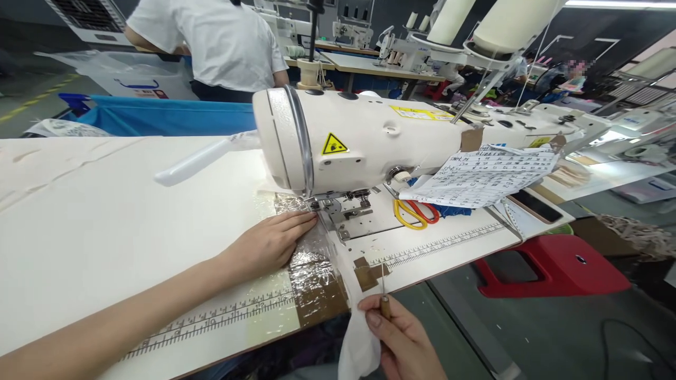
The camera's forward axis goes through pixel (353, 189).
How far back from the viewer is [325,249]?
0.866 ft

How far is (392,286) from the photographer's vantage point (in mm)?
245

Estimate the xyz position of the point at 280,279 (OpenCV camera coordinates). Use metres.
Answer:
(-0.103, 0.167, 0.234)

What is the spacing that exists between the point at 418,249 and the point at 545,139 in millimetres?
278

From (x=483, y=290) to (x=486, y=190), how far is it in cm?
116.8

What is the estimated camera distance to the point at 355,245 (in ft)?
0.932

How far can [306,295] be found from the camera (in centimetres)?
22.5

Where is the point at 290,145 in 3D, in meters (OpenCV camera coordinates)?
(-0.043, -0.040, 0.113)

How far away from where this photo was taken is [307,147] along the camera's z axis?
11.7 centimetres

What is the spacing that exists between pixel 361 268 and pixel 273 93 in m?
0.296

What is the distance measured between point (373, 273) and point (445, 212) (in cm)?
23.0

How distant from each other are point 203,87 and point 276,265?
3.826 feet

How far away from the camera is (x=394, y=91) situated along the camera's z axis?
5.350 ft

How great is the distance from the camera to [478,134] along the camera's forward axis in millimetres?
170

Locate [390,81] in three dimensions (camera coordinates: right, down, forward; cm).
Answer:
(39.1, -152.9, 175.7)

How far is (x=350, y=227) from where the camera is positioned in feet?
1.003

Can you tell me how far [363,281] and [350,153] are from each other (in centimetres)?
24.7

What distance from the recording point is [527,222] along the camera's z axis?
0.387 metres
